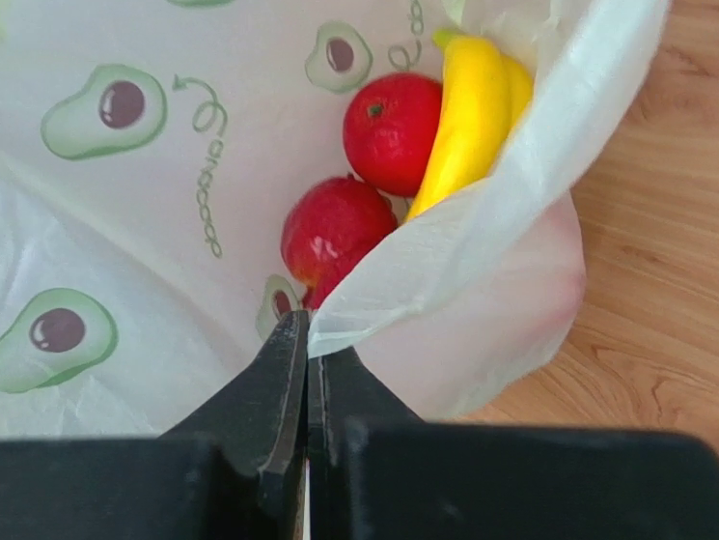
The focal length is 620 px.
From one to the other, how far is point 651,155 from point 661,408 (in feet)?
0.53

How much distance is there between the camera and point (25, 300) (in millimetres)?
223

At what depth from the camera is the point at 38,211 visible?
0.23 metres

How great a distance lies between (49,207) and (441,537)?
24.4cm

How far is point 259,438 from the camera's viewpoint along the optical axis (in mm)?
75

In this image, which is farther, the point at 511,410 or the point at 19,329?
the point at 511,410

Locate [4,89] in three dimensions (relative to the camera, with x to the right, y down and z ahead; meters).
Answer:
(-0.136, -0.069, 0.225)

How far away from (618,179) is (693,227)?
55 mm

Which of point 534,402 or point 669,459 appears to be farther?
point 534,402

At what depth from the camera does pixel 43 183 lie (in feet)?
0.78

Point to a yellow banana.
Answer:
(467, 120)

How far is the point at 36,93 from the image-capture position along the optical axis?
0.23m

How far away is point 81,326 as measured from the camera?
23.5 cm

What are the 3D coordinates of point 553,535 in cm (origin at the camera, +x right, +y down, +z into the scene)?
(1.0, 1.3, 3.2)

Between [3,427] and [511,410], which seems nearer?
[3,427]

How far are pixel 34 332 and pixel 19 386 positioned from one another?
0.02 meters

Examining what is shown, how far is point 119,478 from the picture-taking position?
3.2 cm

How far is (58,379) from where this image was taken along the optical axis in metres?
0.23
